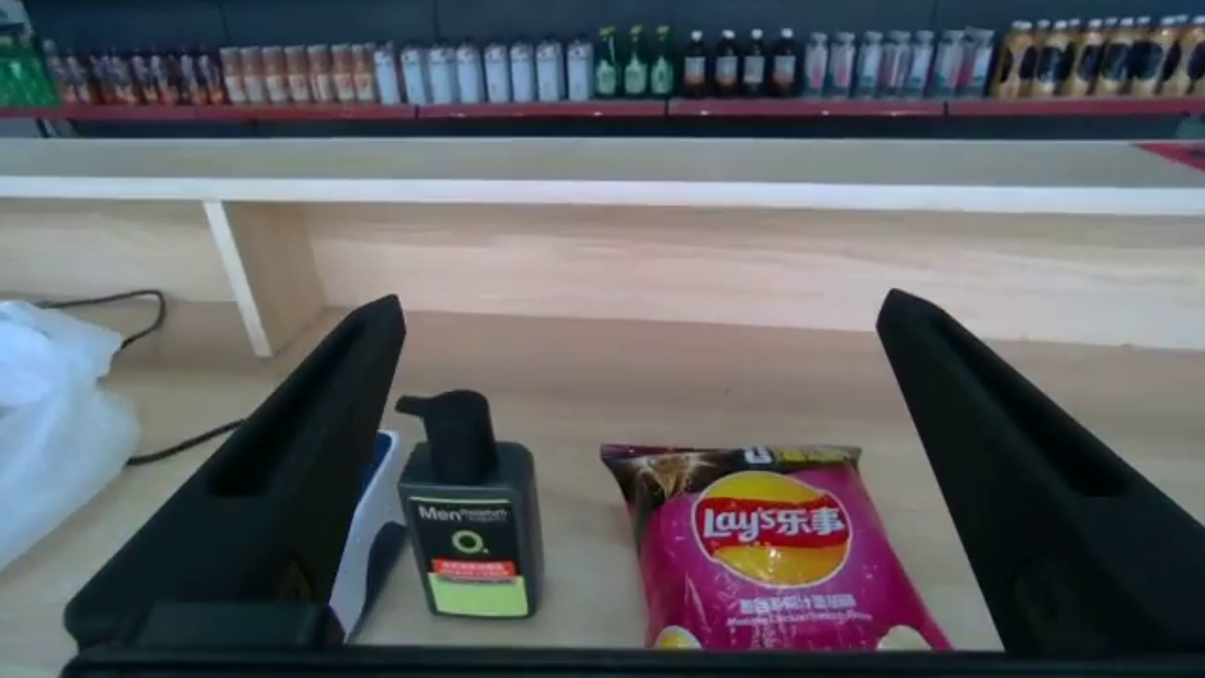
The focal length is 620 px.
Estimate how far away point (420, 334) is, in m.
0.523
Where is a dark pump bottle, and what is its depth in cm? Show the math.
Location: (465, 486)
Edges: (406, 512), (535, 498)
Apparent size = √((535 - 406)² + (512 - 498)²) = 130 px
True size ≈ 5.4 cm
Distance = focal length · true size / apparent size = 620 · 5.4 / 130 = 25.8 cm
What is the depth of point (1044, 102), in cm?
144.2
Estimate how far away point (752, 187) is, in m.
0.360
